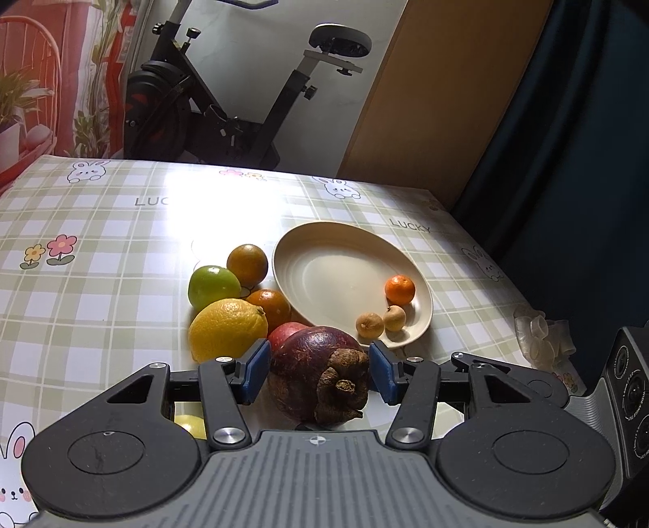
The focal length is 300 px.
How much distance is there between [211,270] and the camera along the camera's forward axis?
0.26 m

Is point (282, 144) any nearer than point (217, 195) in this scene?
No

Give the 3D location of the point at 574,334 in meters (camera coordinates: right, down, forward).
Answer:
(0.470, 0.109, 0.399)

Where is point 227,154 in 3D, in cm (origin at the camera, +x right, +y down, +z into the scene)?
(-35.2, -46.1, 107.5)

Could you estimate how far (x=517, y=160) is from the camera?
54.6cm

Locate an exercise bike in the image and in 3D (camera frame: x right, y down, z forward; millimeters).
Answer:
[192,80], at (-468, -721, 890)

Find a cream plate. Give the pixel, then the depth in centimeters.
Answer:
(324, 252), 38.5 centimeters

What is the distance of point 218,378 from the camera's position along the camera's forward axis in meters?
0.09

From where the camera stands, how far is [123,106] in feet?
2.78

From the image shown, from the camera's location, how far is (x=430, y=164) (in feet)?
2.23

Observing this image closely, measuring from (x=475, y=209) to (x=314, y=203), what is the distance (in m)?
0.45

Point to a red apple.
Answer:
[286, 331]

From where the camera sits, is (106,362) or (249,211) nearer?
(106,362)

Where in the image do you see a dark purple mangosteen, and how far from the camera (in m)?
(314,373), 0.135 m

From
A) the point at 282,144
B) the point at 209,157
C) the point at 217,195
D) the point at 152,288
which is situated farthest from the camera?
the point at 282,144

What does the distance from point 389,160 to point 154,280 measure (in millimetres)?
609

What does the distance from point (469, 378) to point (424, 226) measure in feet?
1.64

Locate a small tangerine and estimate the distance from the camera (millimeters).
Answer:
(400, 289), 343 millimeters

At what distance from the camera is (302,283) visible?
1.103 feet

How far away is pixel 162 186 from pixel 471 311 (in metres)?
0.49

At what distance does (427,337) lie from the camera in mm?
339

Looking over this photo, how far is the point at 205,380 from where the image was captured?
0.09 meters

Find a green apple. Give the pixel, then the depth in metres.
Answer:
(213,286), 0.251 metres
